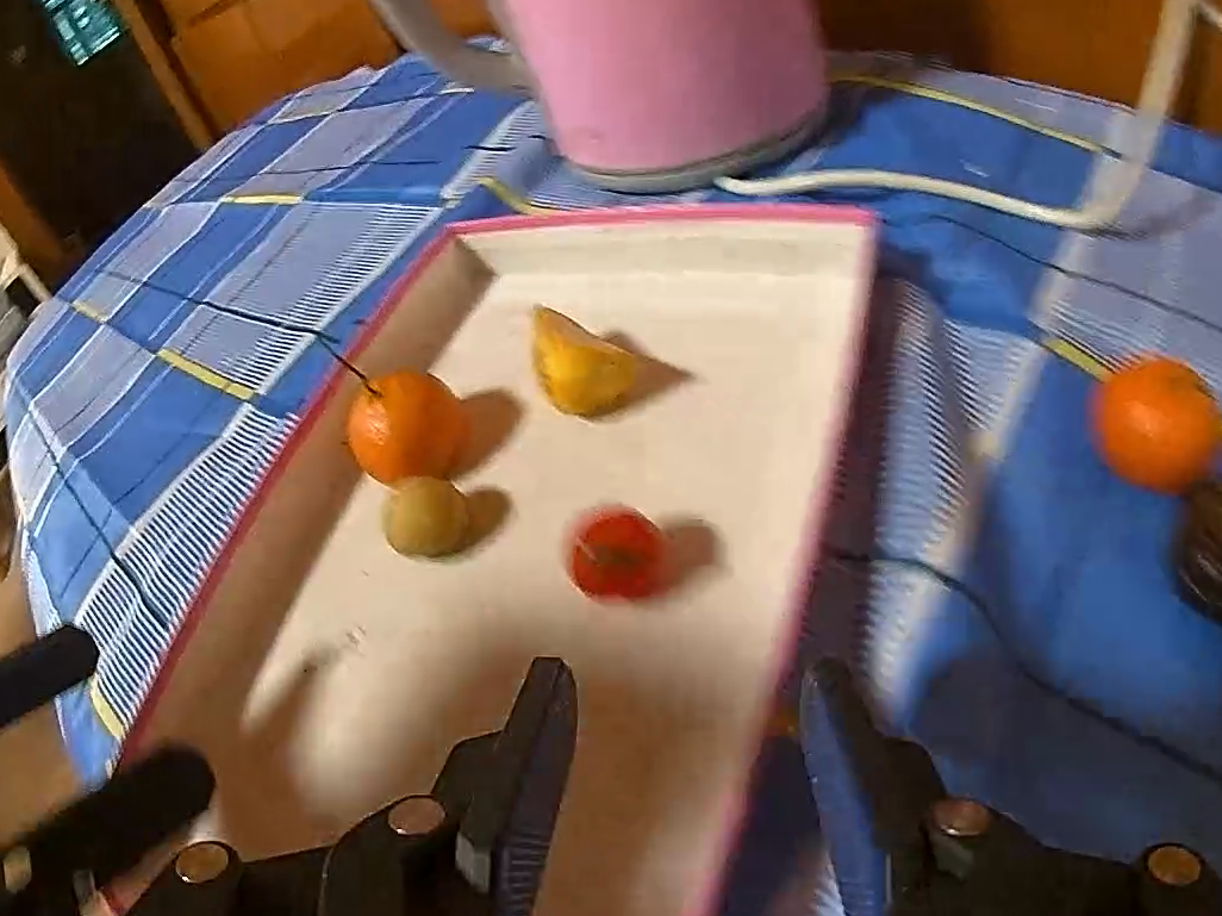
If a tool sweeps the small brown fruit at 426,517 rightward in the camera image, does the small brown fruit at 426,517 get closer to the red tomato at 617,553? Yes
Trading the positions of the small brown fruit at 426,517 and the red tomato at 617,553, which of them, the small brown fruit at 426,517 or the red tomato at 617,553, moves to the right? The small brown fruit
